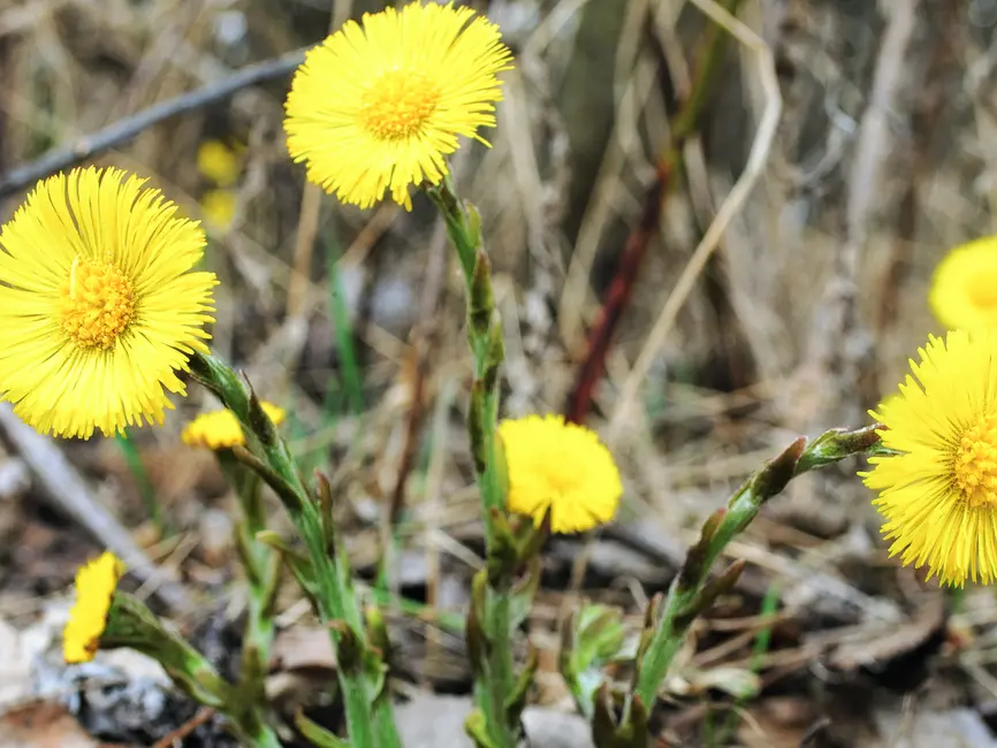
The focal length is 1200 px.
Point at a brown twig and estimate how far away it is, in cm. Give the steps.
Position in the image: (619, 296)
Edge pixels: (573, 421), (672, 146)
Size in the image = sqrt((672 - 573)^2 + (421 - 146)^2) = 292 px
Physical size: about 5.2 cm
Distance from the camera = focal length * physical size / size in the image = 1200 * 5.2 / 292 = 21.4 cm
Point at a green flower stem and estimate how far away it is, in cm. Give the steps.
Position in the image: (709, 549)
Edge pixels: (600, 741), (831, 430)
Size in the image = sqrt((831 - 600)^2 + (741 - 430)^2) = 387 px
Physical size: about 3.8 cm
Distance from the camera = focal length * physical size / size in the image = 1200 * 3.8 / 387 = 11.8 cm
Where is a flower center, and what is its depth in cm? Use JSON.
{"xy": [992, 462], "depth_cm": 10.3}
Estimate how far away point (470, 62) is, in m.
0.116
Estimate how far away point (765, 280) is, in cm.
29.0
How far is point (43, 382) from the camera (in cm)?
11.0
